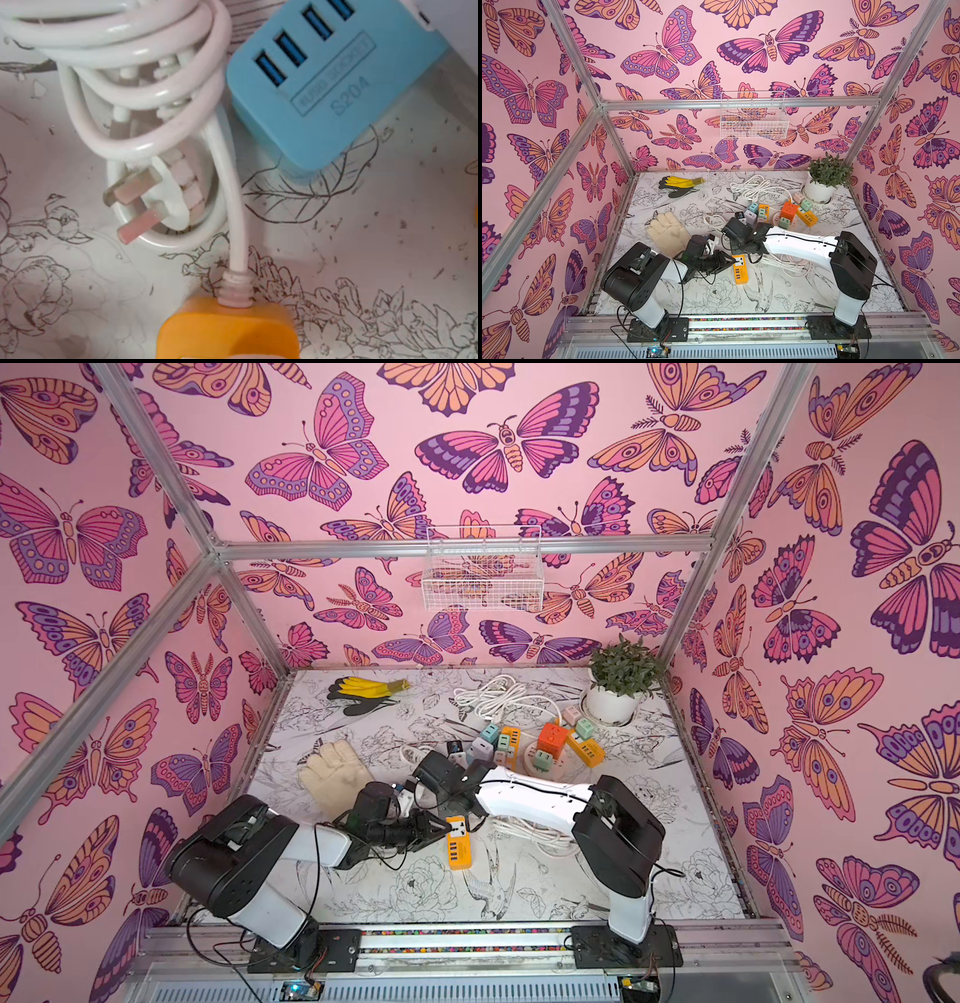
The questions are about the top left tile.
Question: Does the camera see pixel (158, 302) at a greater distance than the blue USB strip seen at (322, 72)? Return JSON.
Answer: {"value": true}

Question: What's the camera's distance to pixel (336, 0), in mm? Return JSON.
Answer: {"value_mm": 145}

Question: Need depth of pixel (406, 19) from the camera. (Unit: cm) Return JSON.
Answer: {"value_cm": 14.0}

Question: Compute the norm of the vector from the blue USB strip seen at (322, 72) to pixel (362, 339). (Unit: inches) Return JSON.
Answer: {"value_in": 3.9}

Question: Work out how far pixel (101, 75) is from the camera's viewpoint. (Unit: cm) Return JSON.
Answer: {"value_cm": 14.2}

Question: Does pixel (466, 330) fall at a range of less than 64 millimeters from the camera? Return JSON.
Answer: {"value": false}

